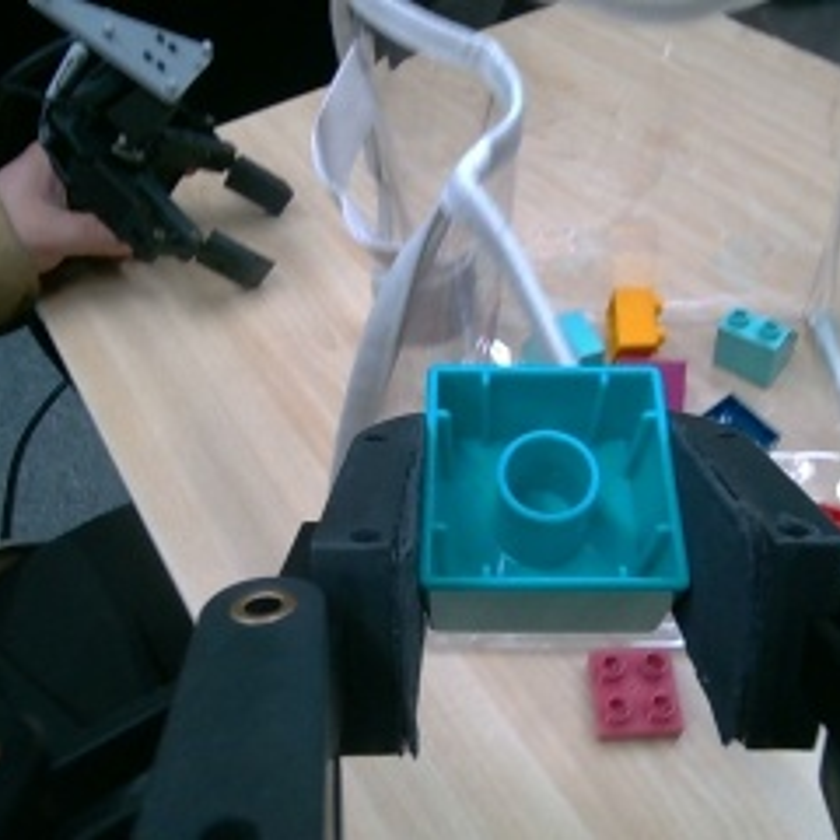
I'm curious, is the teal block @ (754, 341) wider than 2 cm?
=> Yes.
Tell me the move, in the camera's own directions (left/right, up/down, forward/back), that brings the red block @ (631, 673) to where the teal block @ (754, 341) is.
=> 7.7 cm to the right, 13.5 cm up and 8.4 cm forward.
